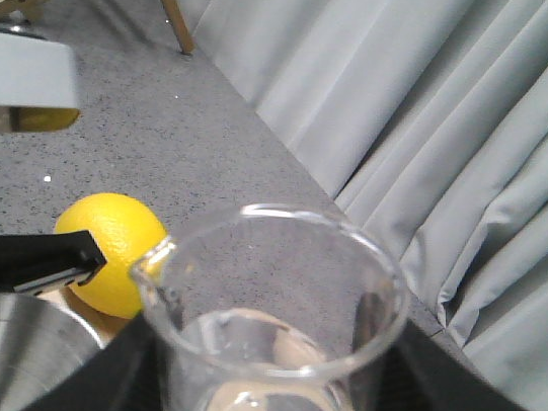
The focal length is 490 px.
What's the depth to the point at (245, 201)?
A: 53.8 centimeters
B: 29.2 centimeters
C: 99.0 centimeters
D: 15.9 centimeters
A
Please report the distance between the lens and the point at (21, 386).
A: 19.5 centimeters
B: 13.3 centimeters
B
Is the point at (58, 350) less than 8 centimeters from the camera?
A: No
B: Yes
A
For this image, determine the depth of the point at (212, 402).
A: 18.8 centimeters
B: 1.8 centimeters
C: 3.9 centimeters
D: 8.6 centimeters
D
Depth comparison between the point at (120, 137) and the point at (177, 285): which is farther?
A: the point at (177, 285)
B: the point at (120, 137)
B
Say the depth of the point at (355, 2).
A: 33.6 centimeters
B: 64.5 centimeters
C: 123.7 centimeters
B
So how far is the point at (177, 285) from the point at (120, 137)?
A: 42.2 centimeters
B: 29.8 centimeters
A
